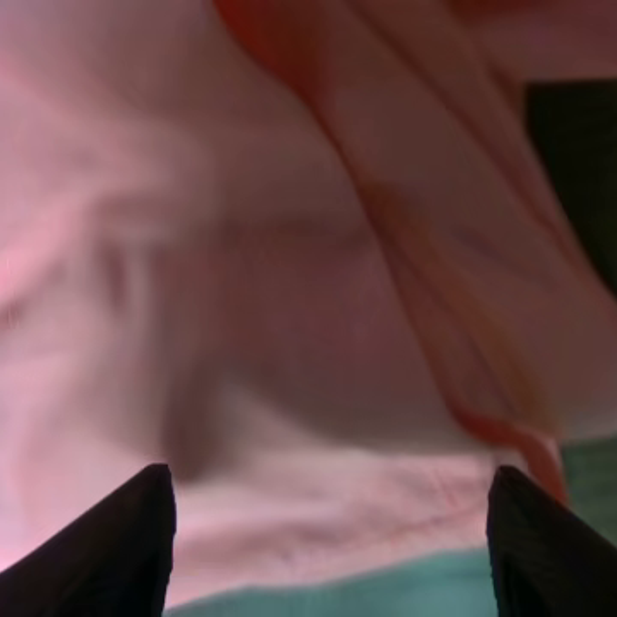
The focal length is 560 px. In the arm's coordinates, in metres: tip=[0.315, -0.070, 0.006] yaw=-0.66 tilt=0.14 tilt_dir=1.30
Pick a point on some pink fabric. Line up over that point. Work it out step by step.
Pink fabric: pixel (185, 245)
Where the gripper would land: (334, 466)
Gap right in the image ≈ -0.025 m
Gap up in the image ≈ 0.043 m
Image right, in the arm's axes = (cos(yaw), sin(yaw)) = (cos(-0.66), sin(-0.66)) = (0.790, -0.613)
Image up, in the arm's axes = (-sin(yaw), cos(yaw)) = (0.613, 0.790)
Move = gap right × image right + gap up × image up = -0.025 × (0.790, -0.613) + 0.043 × (0.613, 0.790) = (0.007, 0.049) m
New position = tip + move = (0.315, -0.070) + (0.007, 0.049) = (0.322, -0.021) m
Distance to move = √(0.007² + 0.049²) = 0.049 m
Lined up before moving (within 0.02 m)? 0.049 ≥ 0.02, so no
